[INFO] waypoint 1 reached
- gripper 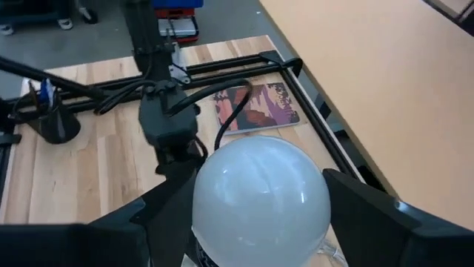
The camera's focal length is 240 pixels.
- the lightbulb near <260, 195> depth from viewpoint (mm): 90
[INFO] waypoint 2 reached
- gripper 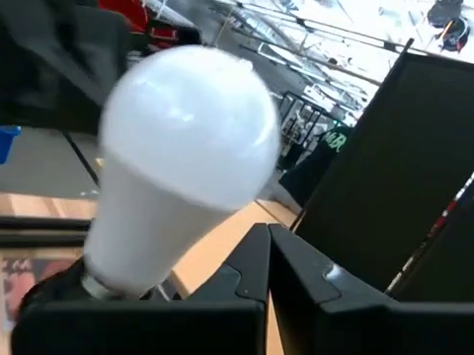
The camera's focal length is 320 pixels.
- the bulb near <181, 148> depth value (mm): 102
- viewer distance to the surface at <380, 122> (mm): 1286
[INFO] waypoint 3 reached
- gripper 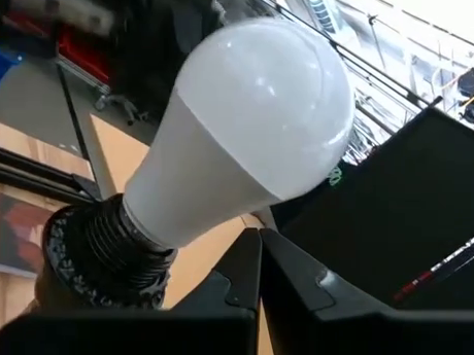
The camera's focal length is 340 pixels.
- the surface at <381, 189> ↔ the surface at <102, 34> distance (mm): 1279
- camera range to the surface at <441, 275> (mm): 1046
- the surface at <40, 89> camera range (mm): 2717
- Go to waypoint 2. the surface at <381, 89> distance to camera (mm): 1317
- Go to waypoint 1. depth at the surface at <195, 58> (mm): 752
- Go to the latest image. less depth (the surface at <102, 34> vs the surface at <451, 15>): surface at <102, 34>
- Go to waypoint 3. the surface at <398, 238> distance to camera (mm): 1169
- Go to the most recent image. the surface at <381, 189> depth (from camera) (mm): 1286
